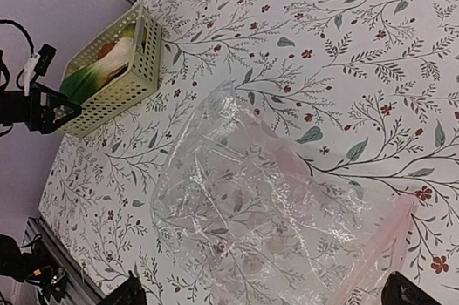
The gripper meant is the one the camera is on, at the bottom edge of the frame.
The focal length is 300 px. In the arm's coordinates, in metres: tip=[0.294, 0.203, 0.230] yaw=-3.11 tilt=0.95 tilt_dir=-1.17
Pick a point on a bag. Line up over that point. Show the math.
Bag: pixel (294, 253)
Where the gripper would land: (360, 270)
Offset right in the image ≈ -0.072 m
Offset up in the image ≈ 0.025 m
Image right, in the arm's axes = (cos(yaw), sin(yaw)) = (cos(-3.11), sin(-3.11)) = (-1.000, -0.032)
Image up, in the arm's axes = (-sin(yaw), cos(yaw)) = (0.032, -1.000)
Move = offset right × image right + offset up × image up = -0.072 × (-1.000, -0.032) + 0.025 × (0.032, -1.000) = (0.073, -0.023) m
New position = tip + move = (0.294, 0.203) + (0.073, -0.023) = (0.367, 0.180) m
Length of the move = √(0.073² + (-0.023)²) = 0.077 m
Already lined up (within 0.02 m)? 0.077 ≥ 0.02, so no
